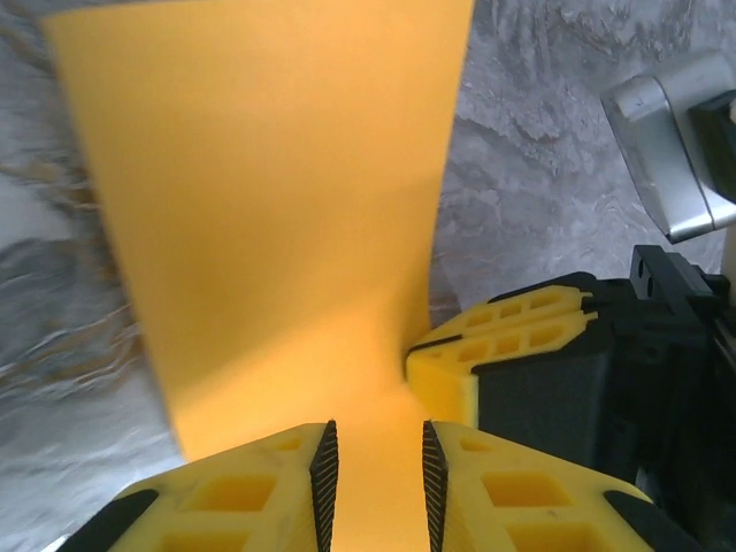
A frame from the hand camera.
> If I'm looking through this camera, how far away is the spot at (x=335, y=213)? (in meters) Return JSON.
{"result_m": 0.143}
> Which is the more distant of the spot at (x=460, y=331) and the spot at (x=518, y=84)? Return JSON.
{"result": "spot at (x=518, y=84)"}
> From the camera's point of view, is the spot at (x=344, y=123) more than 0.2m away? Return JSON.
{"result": false}
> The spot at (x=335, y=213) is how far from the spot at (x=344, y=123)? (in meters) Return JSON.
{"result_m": 0.028}
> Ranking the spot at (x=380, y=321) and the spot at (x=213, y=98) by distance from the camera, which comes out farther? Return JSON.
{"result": "spot at (x=380, y=321)"}
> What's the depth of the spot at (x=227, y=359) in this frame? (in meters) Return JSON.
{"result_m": 0.125}
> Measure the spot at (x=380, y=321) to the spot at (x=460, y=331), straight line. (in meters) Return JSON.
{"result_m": 0.029}
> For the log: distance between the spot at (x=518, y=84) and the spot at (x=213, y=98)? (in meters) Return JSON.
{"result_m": 0.144}
